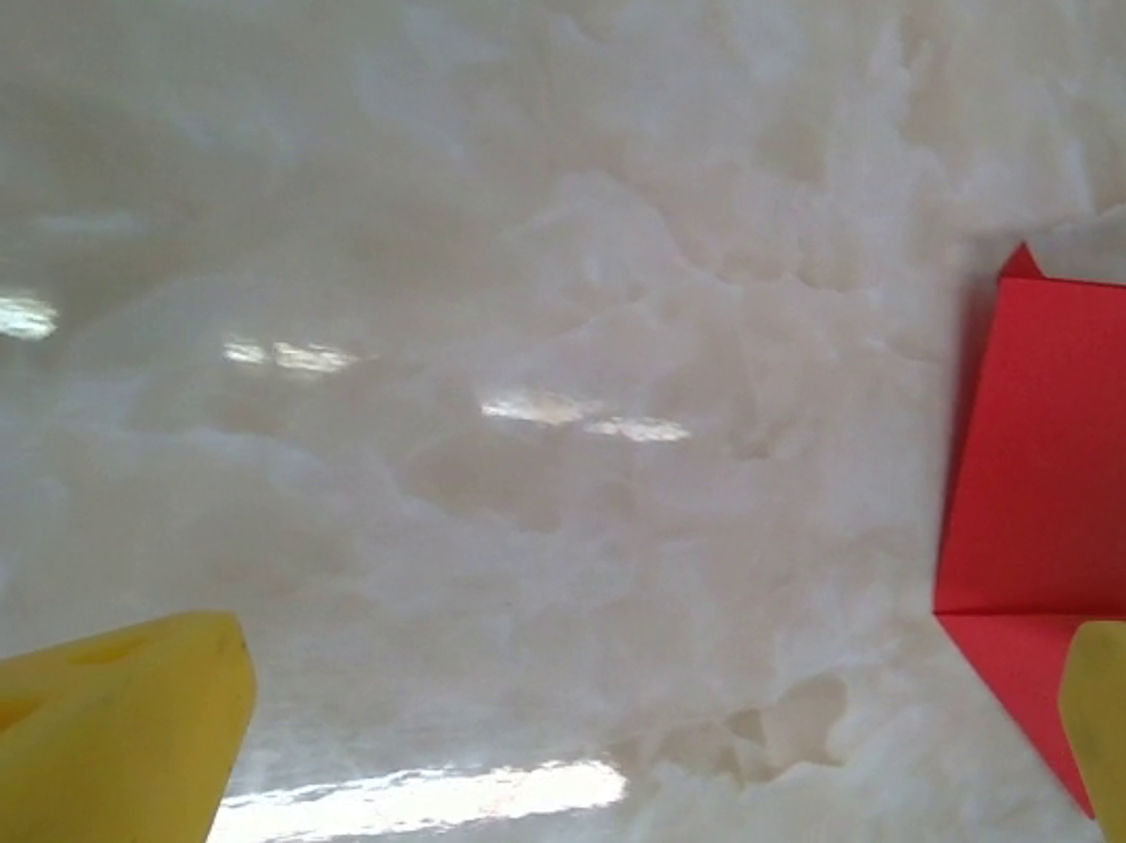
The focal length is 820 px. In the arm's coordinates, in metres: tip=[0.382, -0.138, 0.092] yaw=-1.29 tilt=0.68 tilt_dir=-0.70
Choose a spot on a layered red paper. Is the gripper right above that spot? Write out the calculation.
Layered red paper: pixel (1102, 374)
Going straight down, the gripper lands at: (436, 504)
Gap right in the image ≈ 0.172 m
Gap up in the image ≈ 0.019 m
Image right, in the arm's axes = (cos(yaw), sin(yaw)) = (cos(-1.29), sin(-1.29)) = (0.277, -0.961)
Image up, in the arm's axes = (-sin(yaw), cos(yaw)) = (0.961, 0.277)
Move = gap right × image right + gap up × image up = 0.172 × (0.277, -0.961) + 0.019 × (0.961, 0.277) = (0.066, -0.160) m
Goal = tip + move = (0.382, -0.138) + (0.066, -0.160) = (0.448, -0.298) m
Distance to move = √(0.066² + (-0.160)²) = 0.173 m
Lined up (within 0.02 m)? 0.173 ≥ 0.02, so no
